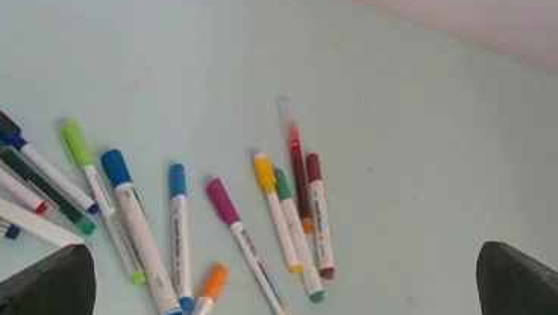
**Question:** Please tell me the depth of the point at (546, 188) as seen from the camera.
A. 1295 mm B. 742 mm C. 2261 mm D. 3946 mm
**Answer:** B

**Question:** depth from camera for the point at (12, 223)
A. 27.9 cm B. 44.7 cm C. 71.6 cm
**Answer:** B

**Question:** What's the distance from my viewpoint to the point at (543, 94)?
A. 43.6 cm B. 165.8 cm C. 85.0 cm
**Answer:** C

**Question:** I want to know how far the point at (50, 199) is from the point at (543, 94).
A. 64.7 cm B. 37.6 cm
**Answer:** A

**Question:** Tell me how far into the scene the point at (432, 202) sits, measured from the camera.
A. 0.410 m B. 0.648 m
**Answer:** B

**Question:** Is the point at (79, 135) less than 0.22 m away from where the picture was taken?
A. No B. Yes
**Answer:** A

